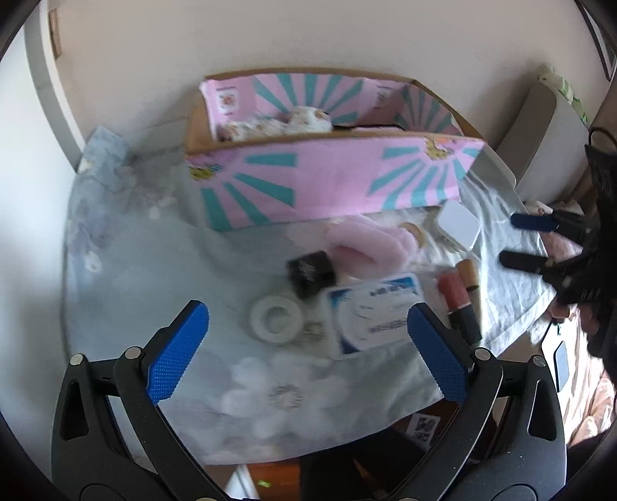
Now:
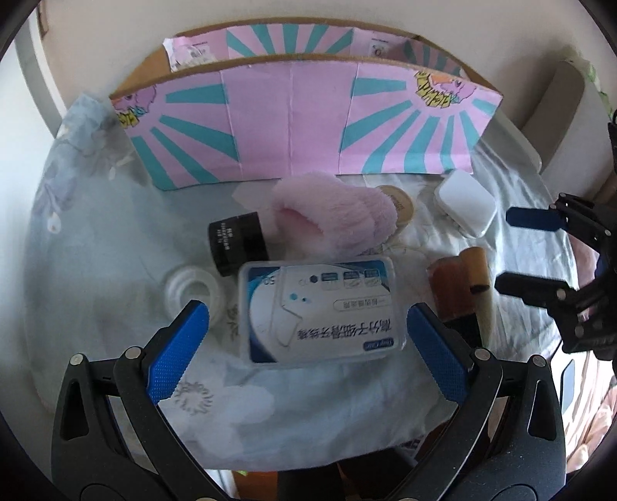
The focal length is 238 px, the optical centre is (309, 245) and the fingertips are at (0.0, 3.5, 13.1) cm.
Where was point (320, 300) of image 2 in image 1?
[379, 307]
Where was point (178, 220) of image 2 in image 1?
[244, 257]
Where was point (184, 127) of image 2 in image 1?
[254, 183]
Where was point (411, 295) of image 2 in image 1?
[429, 297]
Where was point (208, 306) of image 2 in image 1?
[288, 324]
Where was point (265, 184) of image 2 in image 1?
[312, 225]
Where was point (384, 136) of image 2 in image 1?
[399, 183]
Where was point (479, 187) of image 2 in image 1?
[466, 212]
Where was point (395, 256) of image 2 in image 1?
[414, 271]
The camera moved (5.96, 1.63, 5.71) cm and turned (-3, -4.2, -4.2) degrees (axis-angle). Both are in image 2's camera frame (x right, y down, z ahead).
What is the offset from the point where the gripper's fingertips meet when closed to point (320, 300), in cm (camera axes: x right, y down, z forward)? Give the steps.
Same point in image 1: (379, 307)
Lens distortion: small
Corrected for the turn = (379, 307) rotated by (3, 4.2, 4.2) degrees = (393, 301)
Disparity in x = 393 − 320 = 73 px
Pixels from centre = 393 − 309 = 84 px
Depth = (focal length × move right − pixels from centre × move ahead) / disparity = (238 × 5.96 − 84 × 5.71) / 73 = (1418.48 − 479.64) / 73 = 938.84 / 73 = 12.9 cm
Right of the camera = (x − centre x) × depth / focal length = (320 − 309) × 12.9 / 238 = 0.6 cm
Down from the camera = (y − centre y) × depth / focal length = (300 − 245) × 12.9 / 238 = 3.0 cm
From the fingertips = (right, down, depth) − fingertips = (0.6, 3.0, 12.9) − (0.0, 3.5, 13.1) = (0.6, -0.5, -0.2) cm
Would the fingertips close on that exact spot? yes
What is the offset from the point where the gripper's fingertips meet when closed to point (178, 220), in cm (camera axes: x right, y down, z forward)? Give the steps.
Same point in image 1: (244, 257)
Lens distortion: too large to triangulate
Depth by eye ≈ 16.7 cm
Right of the camera ≈ -10.4 cm
Down from the camera ≈ -2.0 cm
From the fingertips = (right, down, depth) − fingertips = (-10.4, -2.0, 16.7) − (0.0, 3.5, 13.1) = (-10.4, -5.5, 3.6) cm
Would the fingertips close on that exact spot? no
